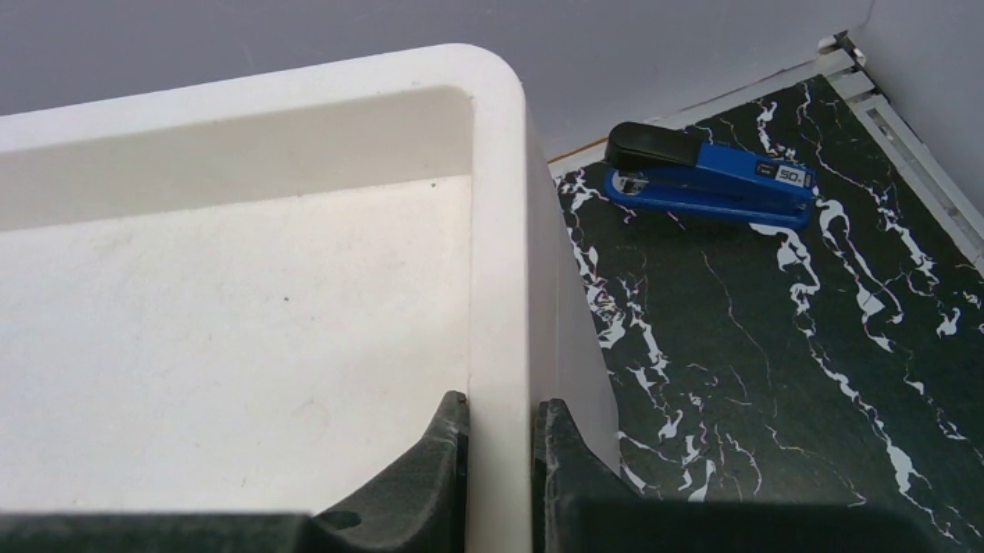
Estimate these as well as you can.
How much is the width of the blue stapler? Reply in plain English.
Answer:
About 5.1 centimeters.
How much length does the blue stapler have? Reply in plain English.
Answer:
close to 14.7 centimeters
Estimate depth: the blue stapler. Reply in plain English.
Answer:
Looks like 42.5 centimeters.
